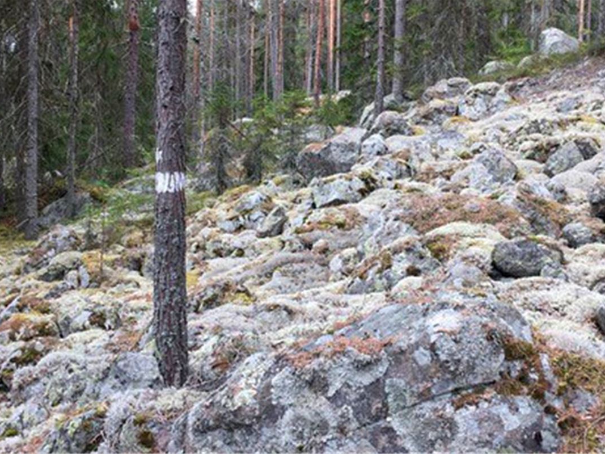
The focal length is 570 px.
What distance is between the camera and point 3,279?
15.4 m

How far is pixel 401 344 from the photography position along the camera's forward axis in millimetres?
3965

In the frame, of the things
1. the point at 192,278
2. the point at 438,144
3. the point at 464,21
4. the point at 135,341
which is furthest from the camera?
the point at 464,21

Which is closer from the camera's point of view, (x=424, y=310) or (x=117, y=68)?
(x=424, y=310)

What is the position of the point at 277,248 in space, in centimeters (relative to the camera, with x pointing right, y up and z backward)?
(-56, -50, -1309)

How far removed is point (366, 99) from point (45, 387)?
76.1 ft

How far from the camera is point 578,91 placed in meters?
19.2

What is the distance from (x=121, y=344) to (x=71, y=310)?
7.81 ft

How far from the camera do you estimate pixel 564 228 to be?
9.81 meters

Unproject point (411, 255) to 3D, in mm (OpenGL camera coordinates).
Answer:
(1696, -446, -8858)

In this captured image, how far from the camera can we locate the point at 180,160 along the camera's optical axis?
5.94 m

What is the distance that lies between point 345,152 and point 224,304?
390 inches

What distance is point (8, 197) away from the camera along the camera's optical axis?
2386cm

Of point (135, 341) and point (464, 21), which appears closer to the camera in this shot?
point (135, 341)

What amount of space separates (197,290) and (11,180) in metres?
17.2

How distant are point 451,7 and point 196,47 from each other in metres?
15.4

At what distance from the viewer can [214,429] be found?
4.00 meters

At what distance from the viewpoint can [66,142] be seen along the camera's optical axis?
22.5 meters

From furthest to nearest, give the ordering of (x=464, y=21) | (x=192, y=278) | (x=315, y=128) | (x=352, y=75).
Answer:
(x=352, y=75) > (x=464, y=21) > (x=315, y=128) > (x=192, y=278)

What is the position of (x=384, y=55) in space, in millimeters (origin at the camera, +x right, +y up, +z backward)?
(3222, 6731, -22485)

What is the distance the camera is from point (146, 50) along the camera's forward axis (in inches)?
1206

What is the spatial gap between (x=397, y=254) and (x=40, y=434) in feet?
17.6
